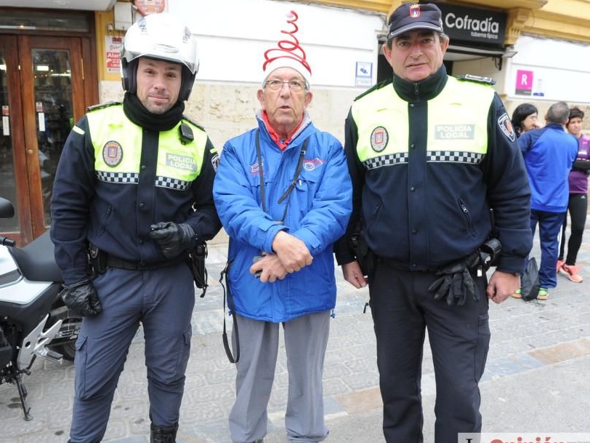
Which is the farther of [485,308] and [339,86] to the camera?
[339,86]

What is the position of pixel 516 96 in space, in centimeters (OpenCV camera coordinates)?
(411, -232, 982)

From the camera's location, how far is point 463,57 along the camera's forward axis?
9.99 meters

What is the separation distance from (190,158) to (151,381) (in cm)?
111

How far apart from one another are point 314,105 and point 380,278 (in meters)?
5.56

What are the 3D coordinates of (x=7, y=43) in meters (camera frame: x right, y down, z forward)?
(-3.47, -2.15, 6.10)

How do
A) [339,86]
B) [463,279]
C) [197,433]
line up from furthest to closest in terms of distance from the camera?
[339,86] → [197,433] → [463,279]

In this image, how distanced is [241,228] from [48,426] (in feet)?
5.89

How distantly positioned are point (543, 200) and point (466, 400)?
12.8 feet

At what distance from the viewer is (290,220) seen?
238cm

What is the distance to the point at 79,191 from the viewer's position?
2256 millimetres

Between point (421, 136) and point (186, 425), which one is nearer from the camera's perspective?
point (421, 136)

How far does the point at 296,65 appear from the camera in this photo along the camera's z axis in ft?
8.19

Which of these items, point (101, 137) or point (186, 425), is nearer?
point (101, 137)

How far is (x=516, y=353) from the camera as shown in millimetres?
4129

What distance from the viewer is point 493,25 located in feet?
30.2

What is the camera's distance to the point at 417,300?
236 centimetres

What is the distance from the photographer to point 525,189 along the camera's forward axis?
2.30 metres

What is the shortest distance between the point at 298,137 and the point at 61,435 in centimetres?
213

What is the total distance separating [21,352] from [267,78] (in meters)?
2.10

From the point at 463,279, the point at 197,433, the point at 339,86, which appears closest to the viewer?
the point at 463,279

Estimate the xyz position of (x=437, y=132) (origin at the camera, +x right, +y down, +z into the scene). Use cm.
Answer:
(61, -38, 223)

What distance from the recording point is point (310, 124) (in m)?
2.50
